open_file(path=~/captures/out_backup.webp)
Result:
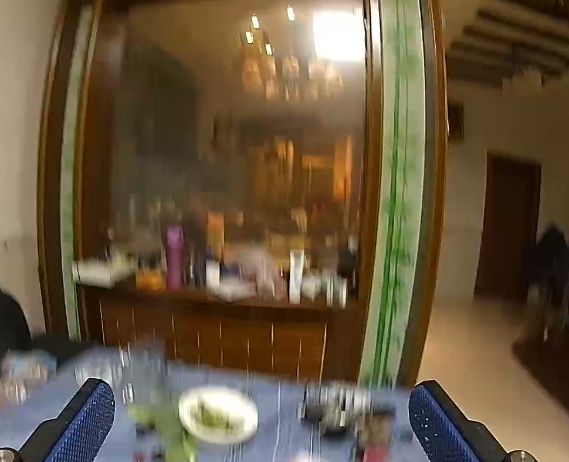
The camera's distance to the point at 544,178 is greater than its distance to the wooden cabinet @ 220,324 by 2.8 meters.
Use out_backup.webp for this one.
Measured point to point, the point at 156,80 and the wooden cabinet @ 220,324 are 1.2 meters apart.
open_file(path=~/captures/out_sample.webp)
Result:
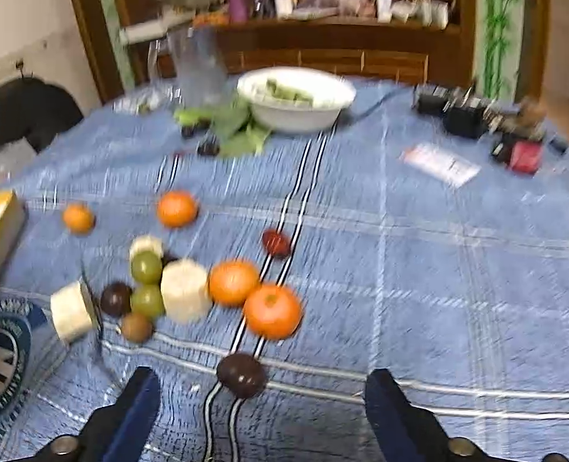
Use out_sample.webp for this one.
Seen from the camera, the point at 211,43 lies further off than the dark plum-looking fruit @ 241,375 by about 0.3 meters.
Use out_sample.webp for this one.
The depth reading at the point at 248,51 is 1.1 meters.
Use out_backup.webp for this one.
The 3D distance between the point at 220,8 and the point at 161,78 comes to 0.4 meters.
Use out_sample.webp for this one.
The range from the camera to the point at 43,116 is 1.1 meters.
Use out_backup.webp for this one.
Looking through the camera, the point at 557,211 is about 4.1 meters away.
